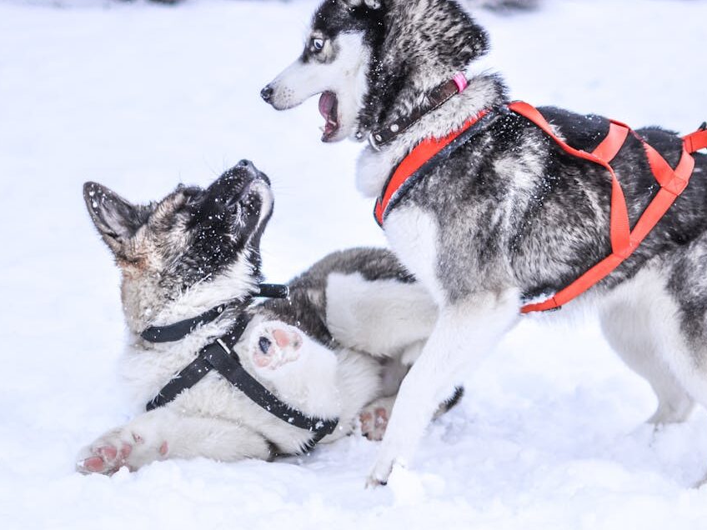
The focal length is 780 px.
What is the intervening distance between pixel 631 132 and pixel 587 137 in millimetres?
244

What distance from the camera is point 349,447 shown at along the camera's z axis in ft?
11.4

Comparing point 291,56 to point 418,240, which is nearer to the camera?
point 418,240

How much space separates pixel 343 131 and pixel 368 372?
3.75ft

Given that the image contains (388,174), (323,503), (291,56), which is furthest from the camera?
(291,56)

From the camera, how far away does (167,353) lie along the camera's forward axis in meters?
3.40

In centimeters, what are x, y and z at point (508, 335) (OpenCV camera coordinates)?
(99, 45, 496)

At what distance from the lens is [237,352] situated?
336 centimetres

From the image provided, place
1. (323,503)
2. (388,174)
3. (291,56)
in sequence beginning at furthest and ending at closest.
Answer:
(291,56), (388,174), (323,503)

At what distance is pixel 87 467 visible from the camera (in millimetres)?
2868

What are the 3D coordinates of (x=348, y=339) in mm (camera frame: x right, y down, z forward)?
(-26, 365, 3804)

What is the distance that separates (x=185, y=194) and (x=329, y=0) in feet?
3.67

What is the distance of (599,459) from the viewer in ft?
10.2

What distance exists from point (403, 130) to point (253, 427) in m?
1.39

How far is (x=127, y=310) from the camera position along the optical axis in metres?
3.56

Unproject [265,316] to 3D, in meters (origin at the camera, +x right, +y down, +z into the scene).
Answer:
(-0.40, 0.23, 3.53)

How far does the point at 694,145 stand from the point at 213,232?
6.92 feet

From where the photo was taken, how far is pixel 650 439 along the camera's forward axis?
346cm

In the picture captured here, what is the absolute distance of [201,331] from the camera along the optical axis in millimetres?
3396

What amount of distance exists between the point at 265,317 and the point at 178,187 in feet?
2.59

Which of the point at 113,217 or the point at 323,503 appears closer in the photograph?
the point at 323,503

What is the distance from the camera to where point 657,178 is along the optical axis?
10.0 ft
